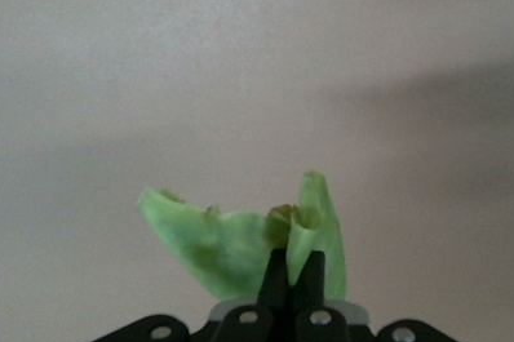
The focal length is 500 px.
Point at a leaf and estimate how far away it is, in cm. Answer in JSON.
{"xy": [249, 238], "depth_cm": 16.2}
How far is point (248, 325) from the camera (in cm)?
11.4
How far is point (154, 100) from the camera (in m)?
0.391
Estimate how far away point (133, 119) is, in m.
0.395
